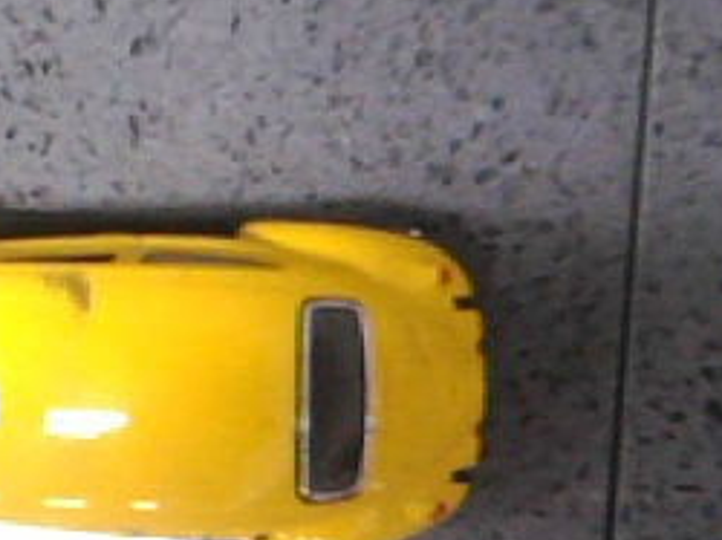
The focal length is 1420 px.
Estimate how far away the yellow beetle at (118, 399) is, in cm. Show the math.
Actual size ≈ 3.9 cm
Endpoints: (115, 529), (124, 235)
Size in pixels = √((124 - 115)² + (529 - 235)²) = 294 px
Distance from the camera = focal length × actual size / size in pixels = 1420 × 3.9 / 294 = 18.8 cm
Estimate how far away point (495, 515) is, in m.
0.215
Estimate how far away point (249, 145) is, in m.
0.219
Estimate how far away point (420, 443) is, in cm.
19.3
